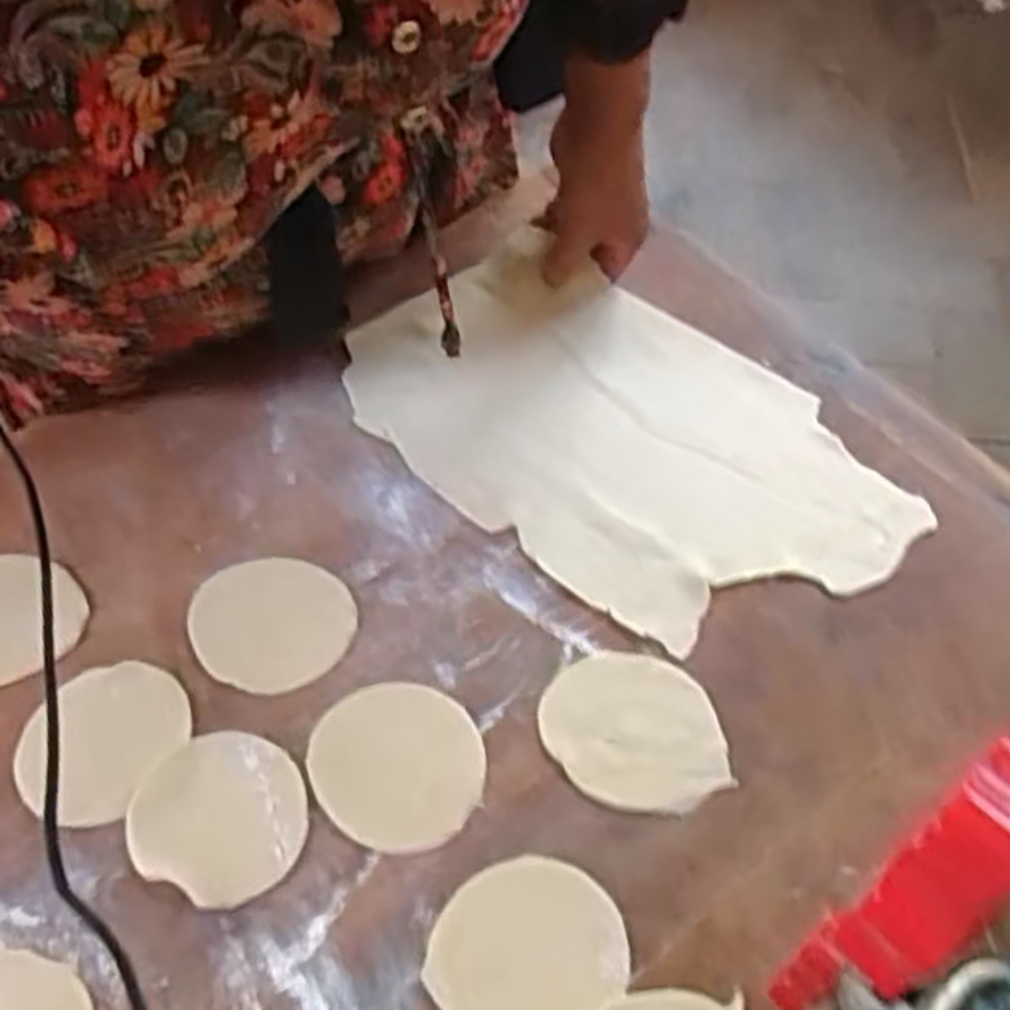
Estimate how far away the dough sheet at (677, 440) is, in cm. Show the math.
Edge pixels: (419, 294), (839, 594)
True span ≈ 30.7 cm
Span in pixels = √((839 − 419)² + (594 − 294)²) = 516 px
Focal length ≈ 1060 px
Distance from the camera = focal length × true span ÷ span in pixels = 1060 × 30.7 ÷ 516 = 63.1 cm
